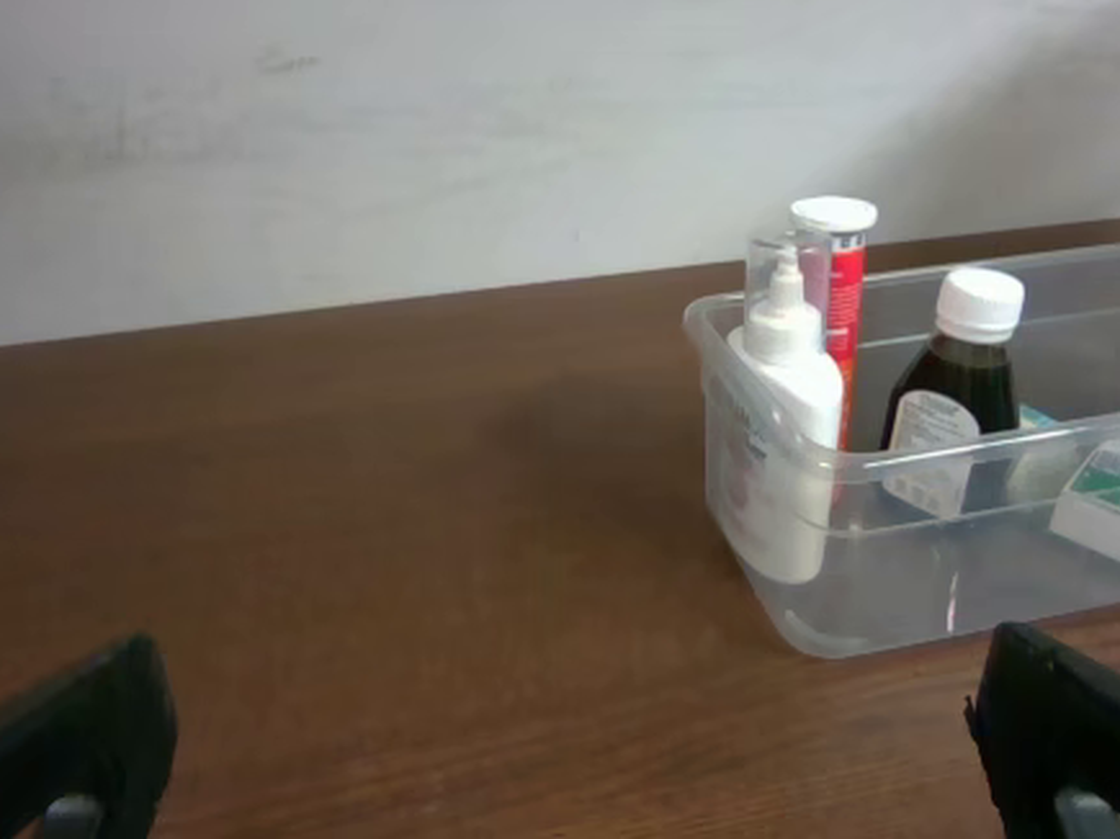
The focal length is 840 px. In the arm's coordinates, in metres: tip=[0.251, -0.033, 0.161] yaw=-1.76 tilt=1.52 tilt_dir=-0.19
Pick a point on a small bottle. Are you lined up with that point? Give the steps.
Small bottle: pixel (953, 405)
Going straight down, the gripper lands: below the picture
Offset right in the picture ≈ 0.147 m
Offset up in the picture ≈ 0.221 m
Picture right, in the arm's axes = (cos(yaw), sin(yaw)) = (cos(-1.76), sin(-1.76)) = (-0.188, -0.982)
Picture up, in the arm's axes = (-sin(yaw), cos(yaw)) = (0.982, -0.188)
Move = offset right · picture right + offset up · picture up = 0.147 · (-0.188, -0.982) + 0.221 · (0.982, -0.188) = (0.189, -0.186) m
Target = tip + move = (0.251, -0.033) + (0.189, -0.186) = (0.440, -0.219) m
Length of the move = √(0.189² + (-0.186)²) = 0.265 m
Lined up (within 0.02 m)? 0.265 ≥ 0.02, so no
